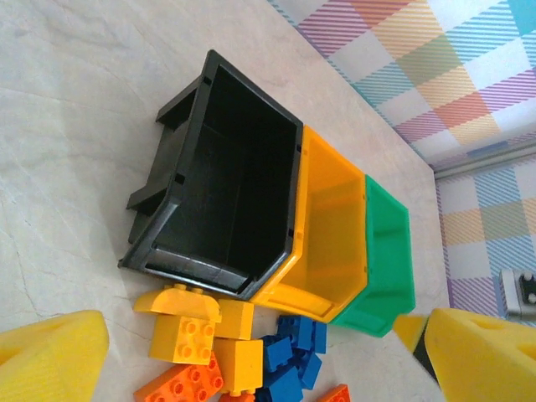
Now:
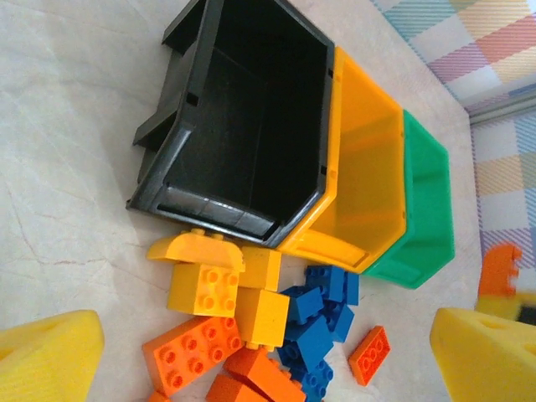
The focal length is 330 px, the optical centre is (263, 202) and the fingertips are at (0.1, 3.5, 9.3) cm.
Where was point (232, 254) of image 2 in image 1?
[209, 306]
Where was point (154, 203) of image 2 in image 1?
[143, 262]
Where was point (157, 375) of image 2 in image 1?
out of view
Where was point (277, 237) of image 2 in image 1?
[250, 291]
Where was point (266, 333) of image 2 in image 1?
[246, 378]
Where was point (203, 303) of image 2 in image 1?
[182, 352]
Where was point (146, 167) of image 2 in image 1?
[137, 231]
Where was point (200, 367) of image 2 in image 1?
out of view
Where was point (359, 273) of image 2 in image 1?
[327, 322]
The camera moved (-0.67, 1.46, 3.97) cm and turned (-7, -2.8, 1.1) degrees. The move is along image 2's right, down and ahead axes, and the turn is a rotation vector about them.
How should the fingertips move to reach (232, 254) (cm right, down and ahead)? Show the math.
Match in image 1: (209, 306)
Lens distortion: small
Without the rotation = (209, 306) rotated by (7, 2.8, -1.1) degrees = (228, 263)
Disparity in y = 263 − 254 = 9 px, too small to triangulate
Depth ≈ 23.2 cm
Right of the camera = (x − centre x) × depth / focal length = (232 − 263) × 23.2 / 330 = -2.2 cm
Down from the camera = (y − centre y) × depth / focal length = (254 − 202) × 23.2 / 330 = 3.7 cm
Offset = (right, down, depth) − fingertips = (-2.2, 3.7, 23.2) − (0.1, 3.5, 9.3) = (-2.3, 0.2, 13.9) cm
If I closed now, would that point be between the fingertips? no
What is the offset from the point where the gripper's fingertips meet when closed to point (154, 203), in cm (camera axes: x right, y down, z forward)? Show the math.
Match in image 1: (143, 262)
Lens distortion: small, but the parallax is too slight for a reliable depth
Depth ≈ 19.5 cm
Right of the camera = (x − centre x) × depth / focal length = (154 − 263) × 19.5 / 330 = -6.4 cm
Down from the camera = (y − centre y) × depth / focal length = (203 − 202) × 19.5 / 330 = 0.1 cm
Offset = (right, down, depth) − fingertips = (-6.4, 0.1, 19.5) − (0.1, 3.5, 9.3) = (-6.5, -3.4, 10.2) cm
If I closed now, would that point be between the fingertips? no
